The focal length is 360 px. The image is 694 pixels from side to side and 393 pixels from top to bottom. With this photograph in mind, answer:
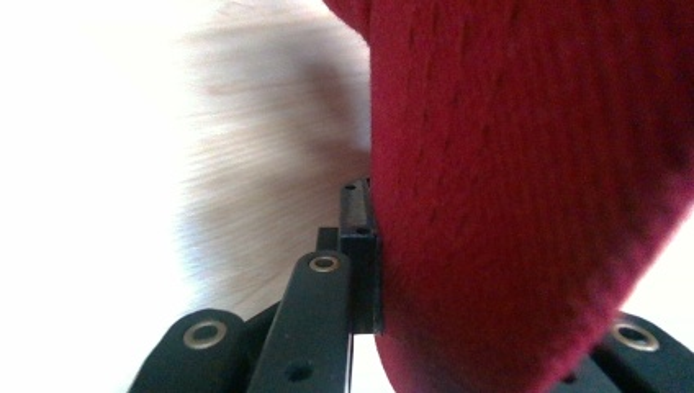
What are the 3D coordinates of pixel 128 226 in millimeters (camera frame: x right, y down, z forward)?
(-77, 10, 124)

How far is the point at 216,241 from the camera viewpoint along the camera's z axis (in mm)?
131

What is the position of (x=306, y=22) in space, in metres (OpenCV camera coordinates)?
(-0.024, -0.106, 0.215)

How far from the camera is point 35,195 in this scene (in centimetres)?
12.0

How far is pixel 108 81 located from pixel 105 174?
4.8 cm

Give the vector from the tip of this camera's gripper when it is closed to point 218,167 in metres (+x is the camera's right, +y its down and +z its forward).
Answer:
(-0.063, -0.019, 0.033)

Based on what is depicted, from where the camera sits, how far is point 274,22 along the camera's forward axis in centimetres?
20.6

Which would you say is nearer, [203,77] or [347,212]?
[347,212]

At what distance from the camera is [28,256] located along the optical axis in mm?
111

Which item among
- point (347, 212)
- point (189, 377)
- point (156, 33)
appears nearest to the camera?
point (189, 377)

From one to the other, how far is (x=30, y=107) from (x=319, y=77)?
12.5cm

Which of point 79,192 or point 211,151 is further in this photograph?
point 211,151

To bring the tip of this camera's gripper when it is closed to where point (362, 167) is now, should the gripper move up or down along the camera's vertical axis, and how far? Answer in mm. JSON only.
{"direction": "up", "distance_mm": 21}

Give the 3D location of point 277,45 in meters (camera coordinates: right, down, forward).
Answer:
(-0.039, -0.084, 0.196)

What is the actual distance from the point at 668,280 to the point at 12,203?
0.964 feet

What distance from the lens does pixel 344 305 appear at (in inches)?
2.54

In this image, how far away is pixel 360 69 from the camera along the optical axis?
20.6 cm

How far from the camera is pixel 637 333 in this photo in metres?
0.061

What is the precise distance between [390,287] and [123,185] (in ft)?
0.350

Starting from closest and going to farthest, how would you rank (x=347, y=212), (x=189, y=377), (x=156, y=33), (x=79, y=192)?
(x=189, y=377) → (x=347, y=212) → (x=79, y=192) → (x=156, y=33)

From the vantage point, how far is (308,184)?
15.5cm

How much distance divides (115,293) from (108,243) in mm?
18

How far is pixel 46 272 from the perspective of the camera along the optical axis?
0.361ft

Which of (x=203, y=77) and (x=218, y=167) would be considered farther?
(x=203, y=77)

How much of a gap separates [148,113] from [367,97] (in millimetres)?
108

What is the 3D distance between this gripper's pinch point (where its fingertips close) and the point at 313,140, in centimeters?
7.0

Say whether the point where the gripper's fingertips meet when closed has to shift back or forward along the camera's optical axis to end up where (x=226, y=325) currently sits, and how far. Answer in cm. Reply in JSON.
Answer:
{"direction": "back", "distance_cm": 5.1}
